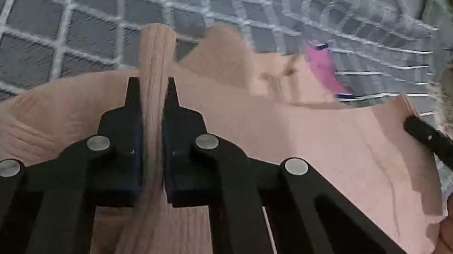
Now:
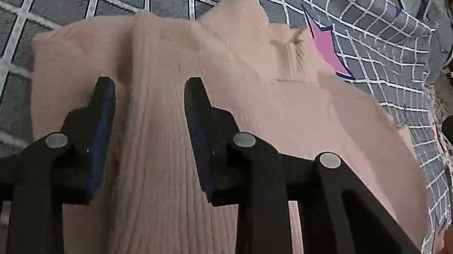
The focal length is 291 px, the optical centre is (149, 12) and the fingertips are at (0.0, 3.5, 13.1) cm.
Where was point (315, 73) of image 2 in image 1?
[312, 101]
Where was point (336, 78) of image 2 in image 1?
[335, 101]
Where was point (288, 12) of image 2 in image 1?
[280, 38]
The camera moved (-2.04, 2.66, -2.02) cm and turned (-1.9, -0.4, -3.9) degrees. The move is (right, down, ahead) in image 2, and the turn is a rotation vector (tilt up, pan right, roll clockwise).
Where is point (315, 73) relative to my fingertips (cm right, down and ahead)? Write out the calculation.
Same point in image 1: (312, 101)
Lens distortion: too large to triangulate
Depth by eye ≈ 25.4 cm
Right of the camera ≈ 16.7 cm
Down from the camera ≈ 6.1 cm
Offset = (right, down, depth) - fingertips = (16.7, 6.1, 25.4) - (0.0, 3.5, 13.1) = (16.7, 2.6, 12.3) cm
If I closed now, would that point be between the fingertips? no
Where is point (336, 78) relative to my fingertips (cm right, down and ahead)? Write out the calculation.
Same point in image 1: (335, 101)
Lens distortion: too large to triangulate
Depth by eye ≈ 27.5 cm
Right of the camera ≈ 21.3 cm
Down from the camera ≈ 7.5 cm
Offset = (right, down, depth) - fingertips = (21.3, 7.5, 27.5) - (0.0, 3.5, 13.1) = (21.3, 4.0, 14.4) cm
If I closed now, would that point be between the fingertips? no
